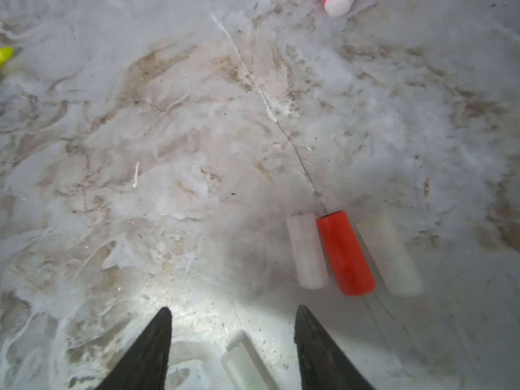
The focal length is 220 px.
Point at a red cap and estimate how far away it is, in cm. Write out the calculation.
Pixel: (352, 271)
Endpoints: (330, 261), (360, 248)
Size in pixels = √((360 − 330)² + (261 − 248)²) = 33 px
Actual size ≈ 1.6 cm
Distance from the camera = focal length × actual size / size in pixels = 220 × 1.6 / 33 = 10.7 cm
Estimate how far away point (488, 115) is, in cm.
11.0
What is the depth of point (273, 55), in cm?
13.9
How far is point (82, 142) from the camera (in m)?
0.17
